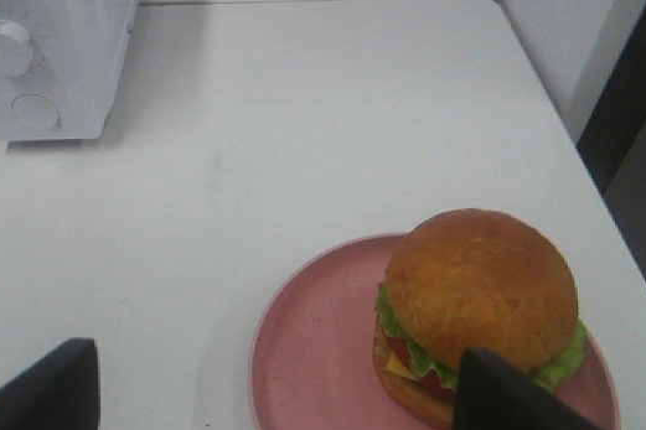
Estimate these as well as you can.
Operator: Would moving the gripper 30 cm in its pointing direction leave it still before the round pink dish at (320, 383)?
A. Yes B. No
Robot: B
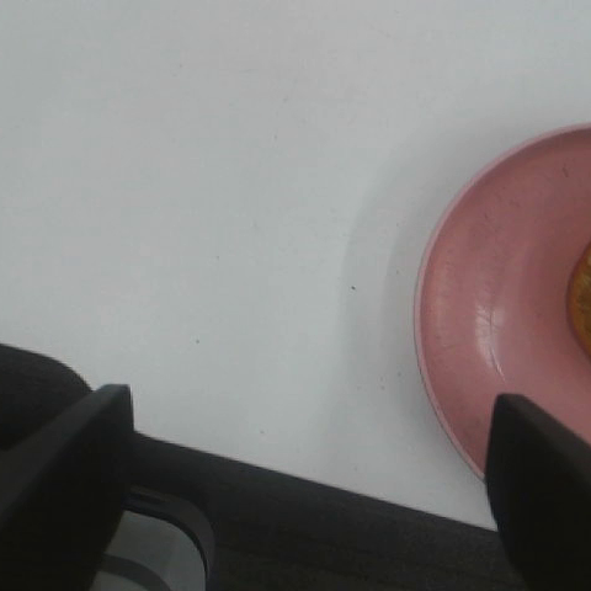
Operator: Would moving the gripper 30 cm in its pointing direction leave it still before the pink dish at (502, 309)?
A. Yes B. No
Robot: B
